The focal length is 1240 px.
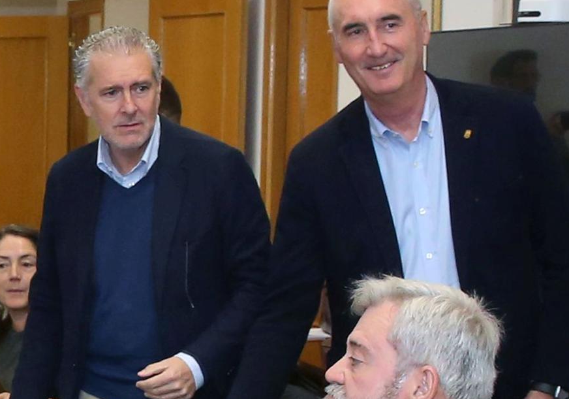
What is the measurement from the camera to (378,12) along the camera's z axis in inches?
89.7

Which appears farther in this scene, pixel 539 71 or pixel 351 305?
pixel 539 71

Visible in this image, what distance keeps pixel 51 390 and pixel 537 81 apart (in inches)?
60.3

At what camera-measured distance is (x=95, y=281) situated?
8.77 feet

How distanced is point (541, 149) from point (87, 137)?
679cm

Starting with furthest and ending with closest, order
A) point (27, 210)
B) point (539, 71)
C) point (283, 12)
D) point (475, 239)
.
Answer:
point (27, 210) > point (283, 12) > point (539, 71) > point (475, 239)

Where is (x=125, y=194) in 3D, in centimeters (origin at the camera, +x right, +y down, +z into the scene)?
(-35, -1, 271)

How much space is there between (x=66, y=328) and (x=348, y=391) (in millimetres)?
969

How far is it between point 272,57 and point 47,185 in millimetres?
3694

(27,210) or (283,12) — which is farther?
(27,210)

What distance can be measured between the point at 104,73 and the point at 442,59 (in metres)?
1.39

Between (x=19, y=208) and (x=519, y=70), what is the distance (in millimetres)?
5753

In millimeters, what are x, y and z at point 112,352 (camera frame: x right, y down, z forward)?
(-369, 329, 2662)

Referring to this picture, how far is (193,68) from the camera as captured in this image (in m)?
6.94

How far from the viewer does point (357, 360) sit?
193 centimetres

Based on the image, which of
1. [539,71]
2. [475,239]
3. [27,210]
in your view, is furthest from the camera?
[27,210]

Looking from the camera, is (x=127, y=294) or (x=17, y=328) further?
(x=17, y=328)

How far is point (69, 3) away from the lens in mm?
9004

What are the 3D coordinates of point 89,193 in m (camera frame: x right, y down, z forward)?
(-0.43, -0.01, 2.71)

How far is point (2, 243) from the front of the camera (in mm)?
3994

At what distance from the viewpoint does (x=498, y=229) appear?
2.31 metres

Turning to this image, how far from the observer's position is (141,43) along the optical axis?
105 inches

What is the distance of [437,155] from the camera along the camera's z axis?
7.74ft
